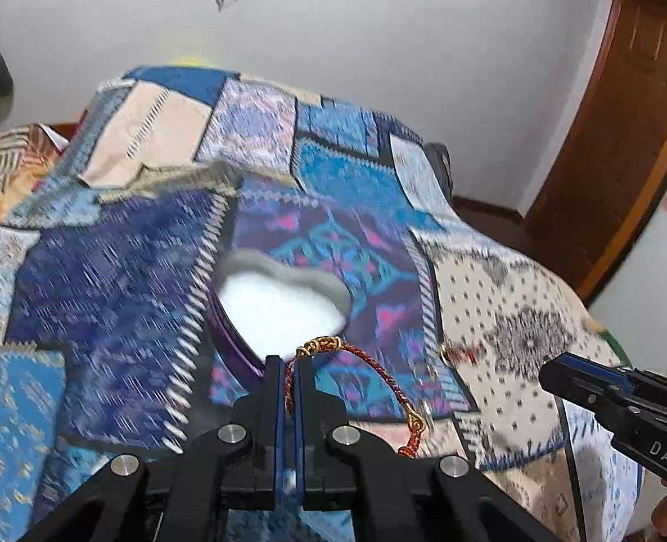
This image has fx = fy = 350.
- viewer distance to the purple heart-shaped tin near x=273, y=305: 0.231 meters
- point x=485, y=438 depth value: 0.221 meters
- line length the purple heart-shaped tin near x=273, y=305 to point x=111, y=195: 0.243 meters
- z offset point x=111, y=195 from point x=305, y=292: 0.066 meters
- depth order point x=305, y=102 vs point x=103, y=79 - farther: point x=103, y=79
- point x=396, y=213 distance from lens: 0.565 meters
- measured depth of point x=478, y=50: 1.351 meters
